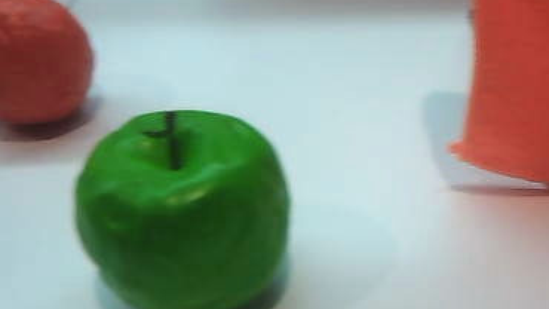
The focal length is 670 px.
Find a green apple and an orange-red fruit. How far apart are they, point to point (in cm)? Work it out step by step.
Green apple: at (183, 213), depth ≈ 22.7 cm
Orange-red fruit: at (20, 57), depth ≈ 34.7 cm
Difference in the image plane ≈ 13.8 cm
Depth difference = 34.7 - 22.7 = 12.0 cm
Straight-line distance = sqrt(difference in the image plane^2 + depth difference^2) = sqrt(13.8^2 + 12.0^2) = 18.3 cm
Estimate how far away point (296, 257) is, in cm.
30.1
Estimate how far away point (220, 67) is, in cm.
45.0
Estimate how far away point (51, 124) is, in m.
0.392
